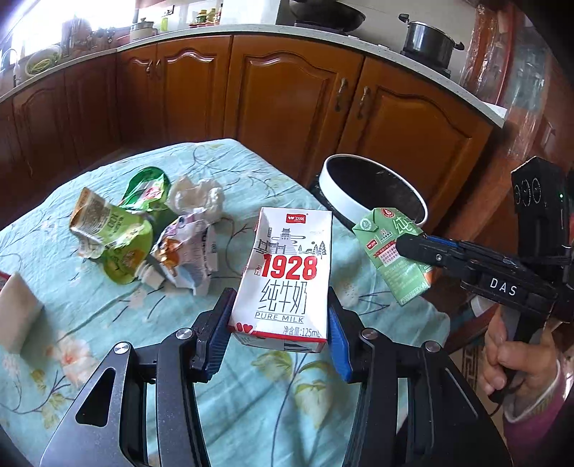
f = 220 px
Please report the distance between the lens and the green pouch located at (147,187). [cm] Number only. 23.3
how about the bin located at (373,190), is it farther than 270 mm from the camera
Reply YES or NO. YES
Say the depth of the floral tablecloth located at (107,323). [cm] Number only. 14.8
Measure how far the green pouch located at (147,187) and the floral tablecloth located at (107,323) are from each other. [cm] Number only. 16.4
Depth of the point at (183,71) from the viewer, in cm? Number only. 69.1
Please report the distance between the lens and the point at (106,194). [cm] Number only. 26.2
